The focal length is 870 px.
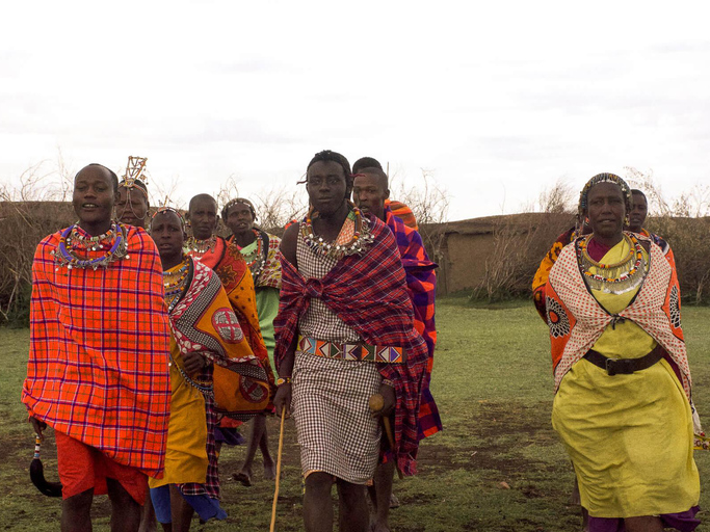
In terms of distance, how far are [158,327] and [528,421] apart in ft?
16.9

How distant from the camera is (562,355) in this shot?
4.86m

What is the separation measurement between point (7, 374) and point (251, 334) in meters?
7.63

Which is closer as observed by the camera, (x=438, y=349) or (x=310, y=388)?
(x=310, y=388)

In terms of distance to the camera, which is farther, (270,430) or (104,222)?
(270,430)

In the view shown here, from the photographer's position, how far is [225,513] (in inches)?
214

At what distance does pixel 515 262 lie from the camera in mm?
24425

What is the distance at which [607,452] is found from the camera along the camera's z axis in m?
4.55

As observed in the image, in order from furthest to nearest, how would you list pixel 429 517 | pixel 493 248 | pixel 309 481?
1. pixel 493 248
2. pixel 429 517
3. pixel 309 481

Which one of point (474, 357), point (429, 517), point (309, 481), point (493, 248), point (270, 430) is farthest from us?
point (493, 248)

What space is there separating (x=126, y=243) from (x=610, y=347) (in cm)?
256

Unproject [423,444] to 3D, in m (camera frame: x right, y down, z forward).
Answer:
(0.62, 1.62, 7.94)

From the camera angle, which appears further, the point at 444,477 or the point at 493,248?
the point at 493,248

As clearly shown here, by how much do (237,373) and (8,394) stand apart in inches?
242

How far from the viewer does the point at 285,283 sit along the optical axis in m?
4.70

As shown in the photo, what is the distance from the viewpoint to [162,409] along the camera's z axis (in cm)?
448

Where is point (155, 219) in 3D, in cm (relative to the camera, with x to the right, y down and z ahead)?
(-123, -28, 536)

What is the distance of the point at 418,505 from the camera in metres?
6.05

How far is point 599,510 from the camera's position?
15.1ft

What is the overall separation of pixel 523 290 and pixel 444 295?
2.59 m

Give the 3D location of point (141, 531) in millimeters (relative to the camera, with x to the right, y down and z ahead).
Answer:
(-1349, 1681, 5518)

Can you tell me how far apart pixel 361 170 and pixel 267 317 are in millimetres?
1864

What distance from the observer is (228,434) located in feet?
21.5
